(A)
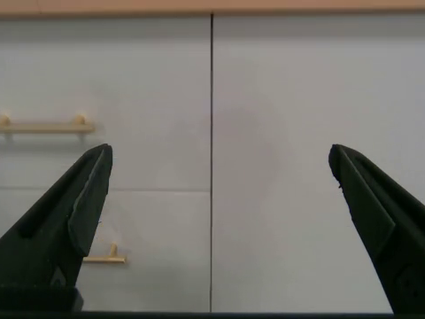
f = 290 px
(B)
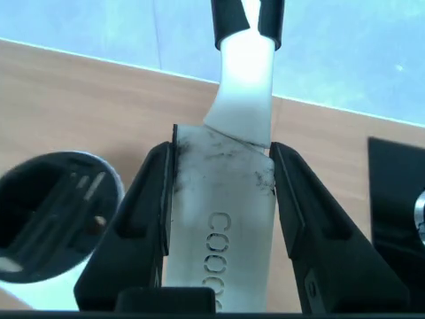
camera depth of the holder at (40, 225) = 286 millimetres.
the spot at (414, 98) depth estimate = 616 millimetres.
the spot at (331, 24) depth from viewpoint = 548 millimetres.
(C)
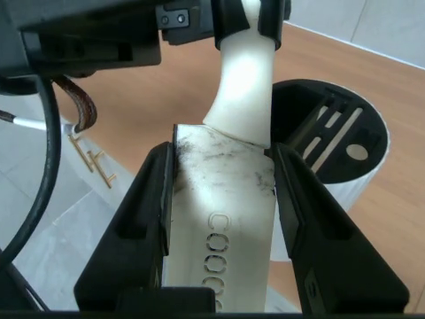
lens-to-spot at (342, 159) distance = 288 millimetres.
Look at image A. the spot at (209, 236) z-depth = 465 millimetres.
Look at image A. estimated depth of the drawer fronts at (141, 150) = 364 millimetres.
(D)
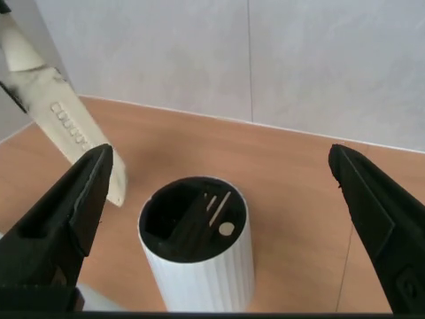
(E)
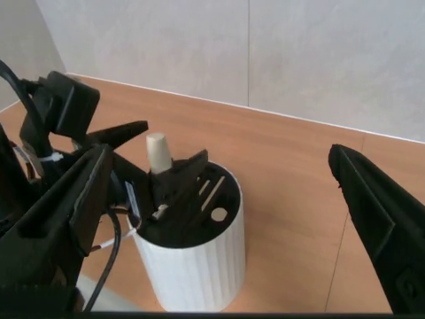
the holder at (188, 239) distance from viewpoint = 335 millimetres.
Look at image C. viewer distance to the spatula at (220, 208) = 134 millimetres.
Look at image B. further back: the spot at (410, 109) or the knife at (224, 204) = The spot at (410, 109).
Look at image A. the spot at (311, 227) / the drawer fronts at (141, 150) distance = 284 millimetres.
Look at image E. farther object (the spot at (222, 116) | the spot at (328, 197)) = The spot at (222, 116).
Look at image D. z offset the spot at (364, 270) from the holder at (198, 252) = 155 millimetres.
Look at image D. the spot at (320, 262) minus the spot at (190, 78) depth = -343 millimetres.
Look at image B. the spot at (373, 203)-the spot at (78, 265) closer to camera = The spot at (78, 265).
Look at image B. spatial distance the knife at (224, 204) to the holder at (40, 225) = 239 millimetres.
